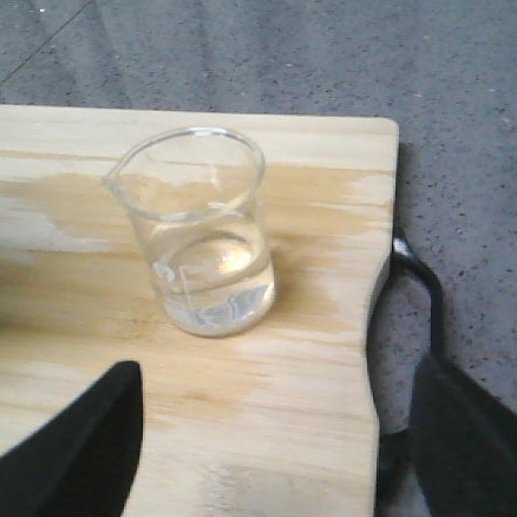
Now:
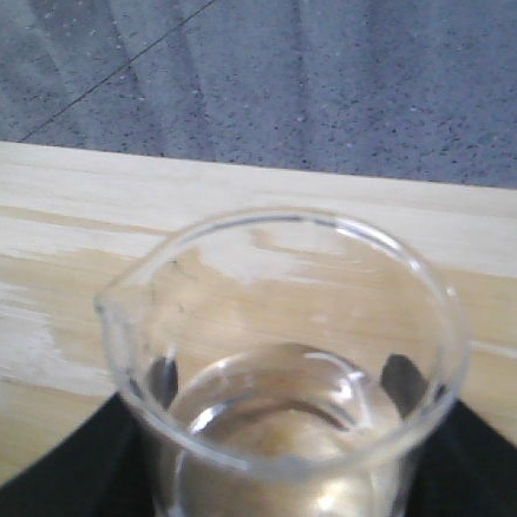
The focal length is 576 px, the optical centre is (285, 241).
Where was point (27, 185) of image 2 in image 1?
[4, 134]
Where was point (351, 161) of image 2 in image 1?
[244, 105]
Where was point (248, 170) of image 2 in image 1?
[170, 114]
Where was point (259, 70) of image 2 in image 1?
[168, 36]
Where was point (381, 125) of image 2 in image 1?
[266, 78]
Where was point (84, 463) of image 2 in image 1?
on the gripper
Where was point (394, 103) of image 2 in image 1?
[275, 60]
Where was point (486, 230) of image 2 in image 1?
[328, 142]
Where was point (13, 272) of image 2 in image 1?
[13, 191]
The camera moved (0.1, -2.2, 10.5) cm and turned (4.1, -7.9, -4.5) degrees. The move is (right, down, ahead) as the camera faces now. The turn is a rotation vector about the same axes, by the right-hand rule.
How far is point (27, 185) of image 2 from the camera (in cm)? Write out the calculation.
Match in image 1: (4, 134)
Lens distortion: small
Corrected for the turn = (4, 134) rotated by (-4.1, 7.9, 4.5) degrees = (106, 163)
Disparity in x = 106 − 27 = 79 px
Pixels from centre = 106 − 285 = -179 px
Depth = (focal length × move right − pixels from centre × move ahead) / disparity = (576 × 0.1 − (-179) × 10.5) / 79 = (57.6 − (-1879.5)) / 79 = 1937.1 / 79 = 24.5 cm
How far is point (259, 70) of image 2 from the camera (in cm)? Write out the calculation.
Match in image 1: (168, 36)
Lens distortion: small
Corrected for the turn = (168, 36) rotated by (-4.1, 7.9, 4.5) degrees = (265, 79)
Disparity in y = 79 − 70 = 9 px, too small to triangulate
Depth by eye ≈ 36.1 cm
